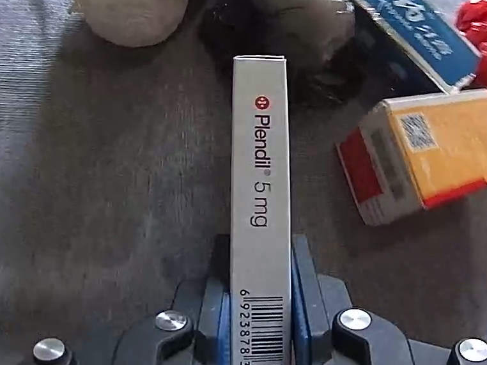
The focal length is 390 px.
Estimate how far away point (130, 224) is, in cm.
15.0
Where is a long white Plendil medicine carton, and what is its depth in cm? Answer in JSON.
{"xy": [259, 218], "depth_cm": 9.5}
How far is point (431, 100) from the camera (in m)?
0.16
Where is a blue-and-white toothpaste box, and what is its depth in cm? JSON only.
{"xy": [413, 26], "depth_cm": 18.8}
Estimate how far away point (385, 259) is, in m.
0.18
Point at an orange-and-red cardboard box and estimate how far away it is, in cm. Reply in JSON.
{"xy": [435, 154], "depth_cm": 14.8}
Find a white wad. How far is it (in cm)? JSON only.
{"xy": [131, 7], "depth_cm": 15.5}
